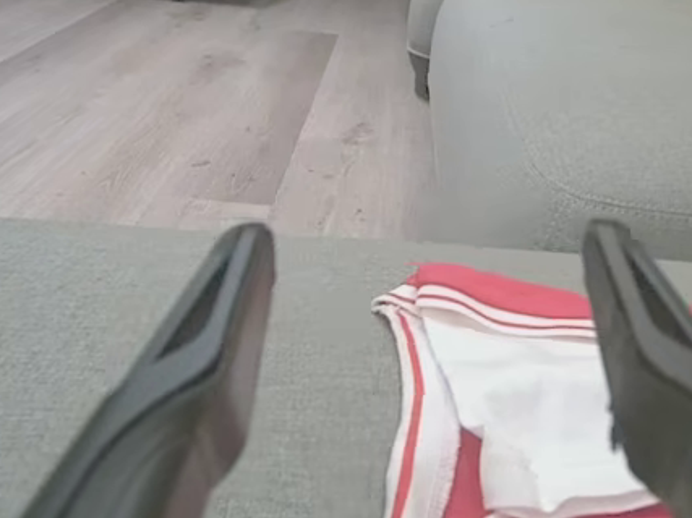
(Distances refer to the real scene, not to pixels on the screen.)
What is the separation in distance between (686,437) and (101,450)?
0.054 meters

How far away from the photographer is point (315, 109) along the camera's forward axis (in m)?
1.706

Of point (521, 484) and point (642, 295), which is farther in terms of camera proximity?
point (521, 484)

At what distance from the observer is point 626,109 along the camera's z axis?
69.8cm

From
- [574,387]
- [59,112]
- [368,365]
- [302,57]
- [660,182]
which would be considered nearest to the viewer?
[574,387]

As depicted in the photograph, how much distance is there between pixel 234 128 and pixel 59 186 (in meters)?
0.386

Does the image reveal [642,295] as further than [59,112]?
No

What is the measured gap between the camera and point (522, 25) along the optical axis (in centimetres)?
101.8

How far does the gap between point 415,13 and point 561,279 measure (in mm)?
1515

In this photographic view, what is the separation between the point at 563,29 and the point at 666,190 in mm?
459

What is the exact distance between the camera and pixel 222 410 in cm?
8.4

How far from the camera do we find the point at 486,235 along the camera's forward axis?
679mm

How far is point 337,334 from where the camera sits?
0.331 m

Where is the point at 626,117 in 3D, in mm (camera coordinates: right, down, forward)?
(251, -127, 684)

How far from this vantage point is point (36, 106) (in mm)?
1597

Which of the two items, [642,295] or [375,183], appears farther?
[375,183]

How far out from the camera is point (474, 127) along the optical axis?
0.841 metres

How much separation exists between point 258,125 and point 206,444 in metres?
1.545

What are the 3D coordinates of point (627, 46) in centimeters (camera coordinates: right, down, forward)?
(33.3, -25.2, 89.3)

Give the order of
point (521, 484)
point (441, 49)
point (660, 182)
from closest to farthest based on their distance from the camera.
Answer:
point (521, 484)
point (660, 182)
point (441, 49)

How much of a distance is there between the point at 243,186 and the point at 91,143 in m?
0.321

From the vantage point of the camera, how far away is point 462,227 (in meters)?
0.763

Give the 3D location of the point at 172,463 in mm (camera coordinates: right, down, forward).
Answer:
(-16, 19, 76)
